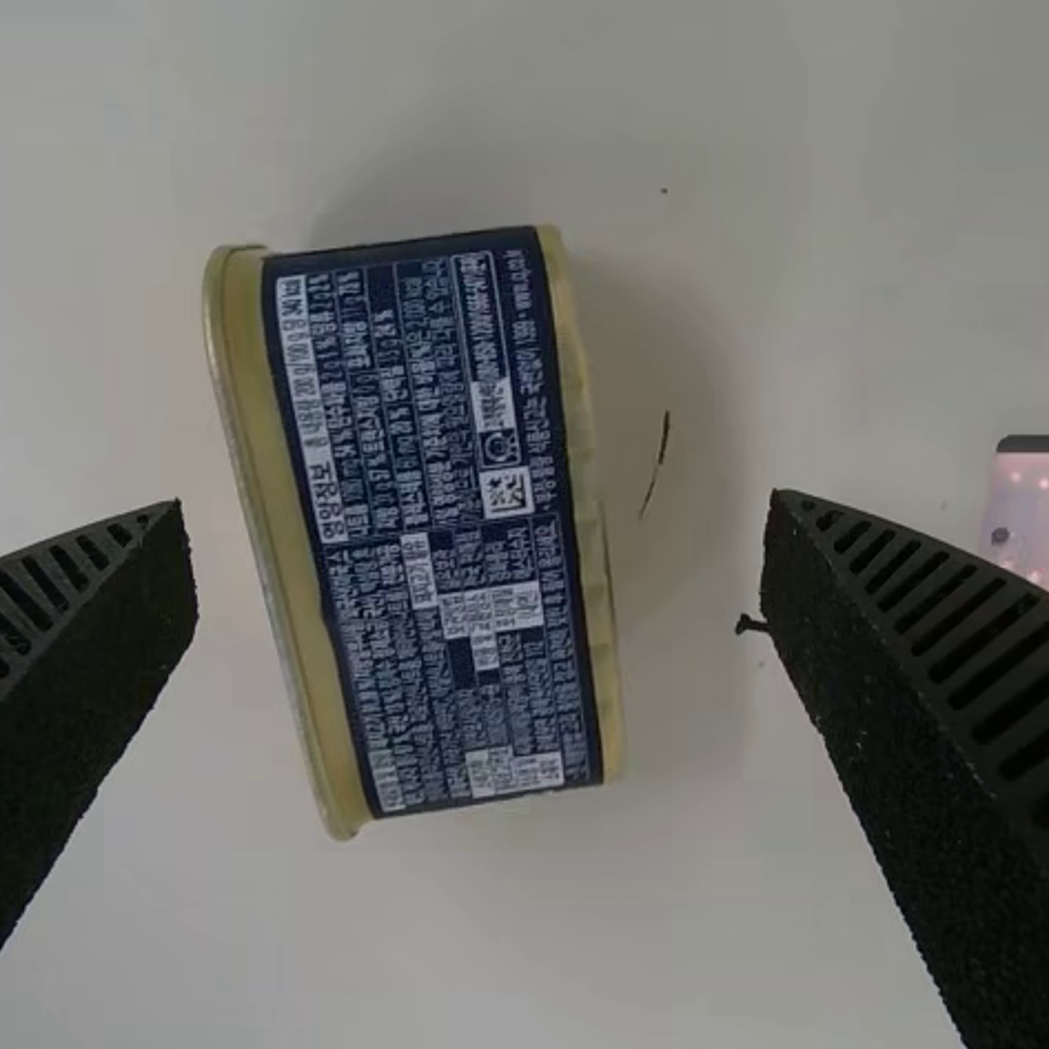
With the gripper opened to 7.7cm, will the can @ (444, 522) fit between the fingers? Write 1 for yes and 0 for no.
1
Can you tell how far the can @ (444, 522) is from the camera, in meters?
About 0.127m
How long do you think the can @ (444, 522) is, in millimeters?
About 88mm
